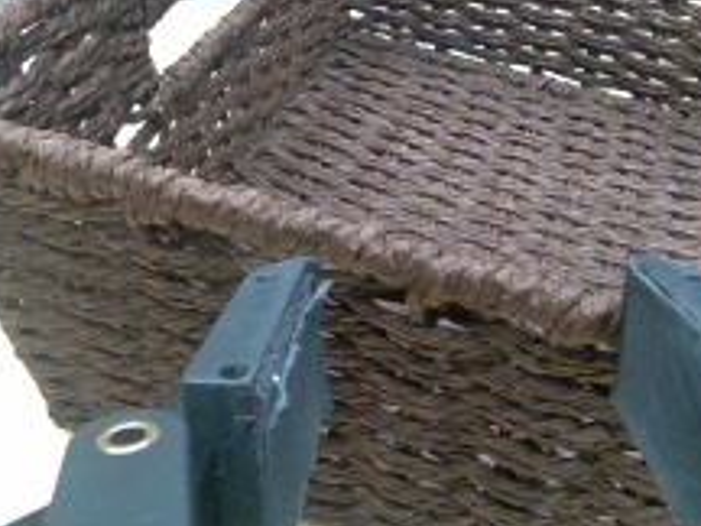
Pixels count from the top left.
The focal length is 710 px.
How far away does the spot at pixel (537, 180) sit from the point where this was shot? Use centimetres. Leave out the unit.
31.0
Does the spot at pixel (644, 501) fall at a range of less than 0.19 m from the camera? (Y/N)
Y
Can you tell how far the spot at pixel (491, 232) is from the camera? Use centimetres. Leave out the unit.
28.8
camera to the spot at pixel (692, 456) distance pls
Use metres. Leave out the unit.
0.080
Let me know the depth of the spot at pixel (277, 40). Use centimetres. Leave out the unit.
33.0
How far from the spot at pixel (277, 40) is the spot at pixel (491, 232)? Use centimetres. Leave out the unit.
13.5
